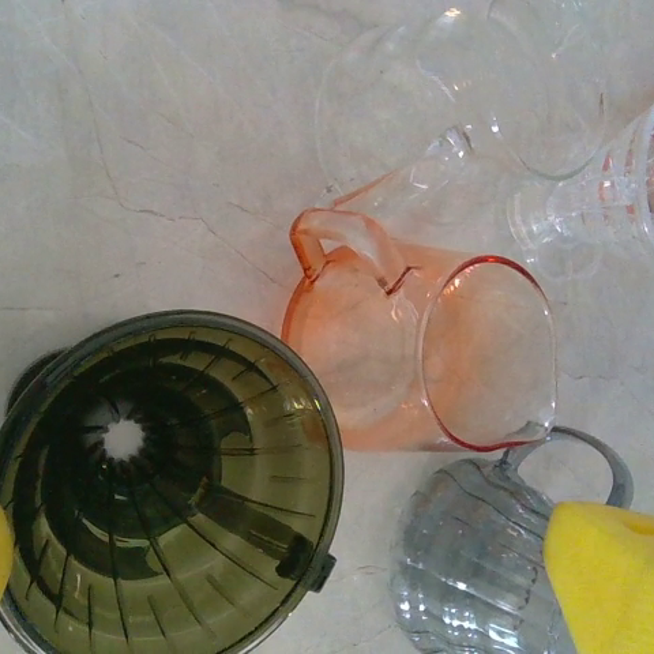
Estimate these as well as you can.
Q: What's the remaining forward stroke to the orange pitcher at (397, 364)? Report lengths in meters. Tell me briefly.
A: Roughly 0.105 meters ahead of the tips.
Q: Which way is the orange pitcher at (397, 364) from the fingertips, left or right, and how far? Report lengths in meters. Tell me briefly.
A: It's 0.046 meters right.
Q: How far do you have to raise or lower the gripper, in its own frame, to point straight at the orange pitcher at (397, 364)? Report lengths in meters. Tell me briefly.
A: The gripper should go 0.027 meters down.
